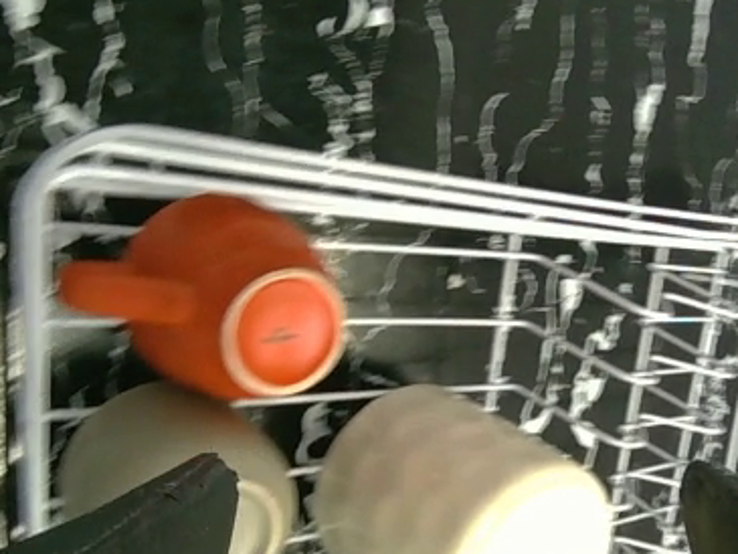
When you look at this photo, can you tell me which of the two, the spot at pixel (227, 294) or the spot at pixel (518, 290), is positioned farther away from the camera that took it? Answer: the spot at pixel (518, 290)
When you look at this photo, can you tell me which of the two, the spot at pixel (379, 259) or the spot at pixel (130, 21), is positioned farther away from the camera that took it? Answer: the spot at pixel (379, 259)
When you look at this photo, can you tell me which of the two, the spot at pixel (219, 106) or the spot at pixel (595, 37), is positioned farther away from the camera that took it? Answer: the spot at pixel (595, 37)
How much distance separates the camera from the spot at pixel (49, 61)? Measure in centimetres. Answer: 26.7 cm
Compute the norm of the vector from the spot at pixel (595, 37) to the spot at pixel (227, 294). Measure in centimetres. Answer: 25.9 cm
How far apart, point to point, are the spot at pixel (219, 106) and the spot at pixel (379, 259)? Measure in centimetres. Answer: 9.0 cm
